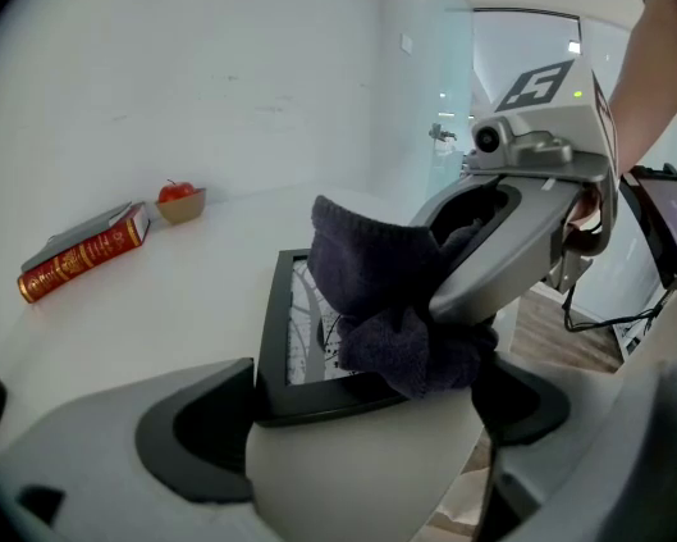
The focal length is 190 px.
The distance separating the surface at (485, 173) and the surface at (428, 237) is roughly nine centimetres.
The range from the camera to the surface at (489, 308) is seven centimetres.
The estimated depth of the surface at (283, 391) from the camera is nine centimetres.
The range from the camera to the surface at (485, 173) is eleven centimetres.
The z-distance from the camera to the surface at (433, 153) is one hundred centimetres.
